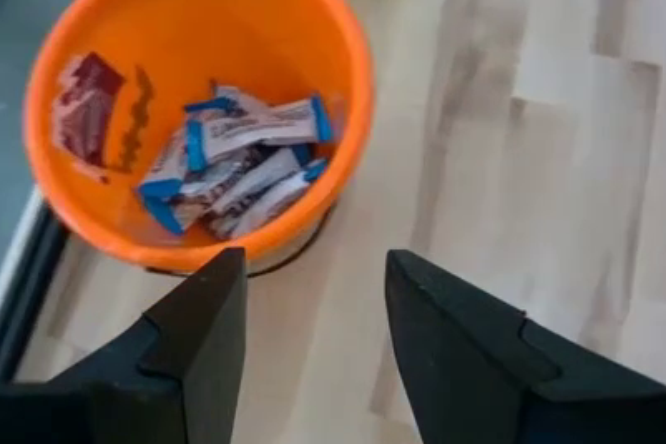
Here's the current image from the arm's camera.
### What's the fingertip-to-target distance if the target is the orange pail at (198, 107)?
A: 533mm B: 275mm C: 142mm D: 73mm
B

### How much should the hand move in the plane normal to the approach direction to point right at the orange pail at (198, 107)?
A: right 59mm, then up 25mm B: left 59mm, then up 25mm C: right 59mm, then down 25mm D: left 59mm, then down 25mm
D

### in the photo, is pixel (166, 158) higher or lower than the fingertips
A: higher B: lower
A

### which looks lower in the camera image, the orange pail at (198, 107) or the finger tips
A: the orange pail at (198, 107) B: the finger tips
B

